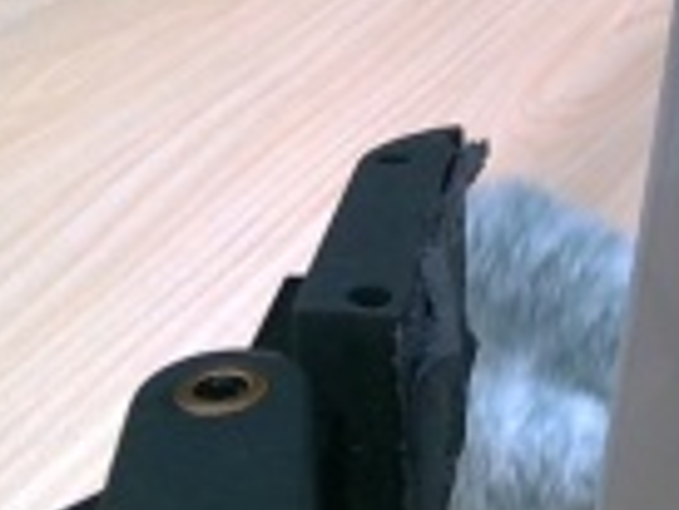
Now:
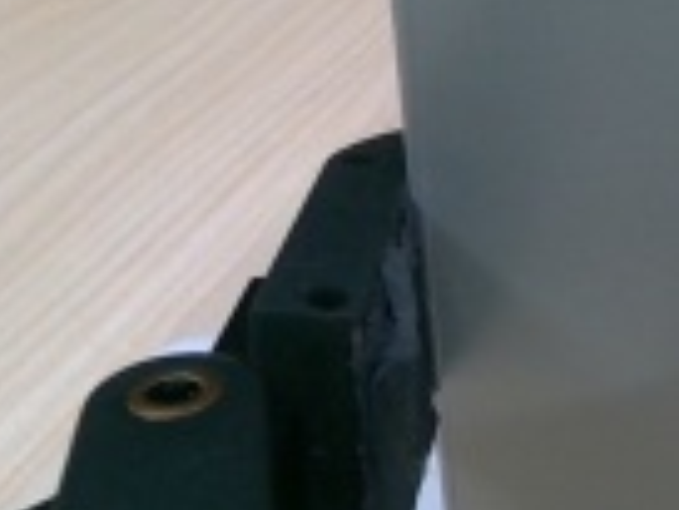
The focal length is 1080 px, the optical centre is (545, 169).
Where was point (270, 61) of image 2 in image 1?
[370, 76]
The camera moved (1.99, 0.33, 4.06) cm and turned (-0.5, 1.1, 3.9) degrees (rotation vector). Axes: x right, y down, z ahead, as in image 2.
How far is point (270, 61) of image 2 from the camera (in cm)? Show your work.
In image 1: (370, 76)
Lens distortion: small
Without the rotation = (370, 76) rotated by (0.5, -1.1, -3.9) degrees = (342, 79)
Shift in x = 342 − 270 = 72 px
Pixels from centre = 342 − 545 = -203 px
Depth = (focal length × move right − pixels from centre × move ahead) ÷ shift = (1080 × 1.99 − (-203) × 4.06) ÷ 72 = (2149.2 − (-824.18)) ÷ 72 = 2973.38 ÷ 72 = 41.3 cm
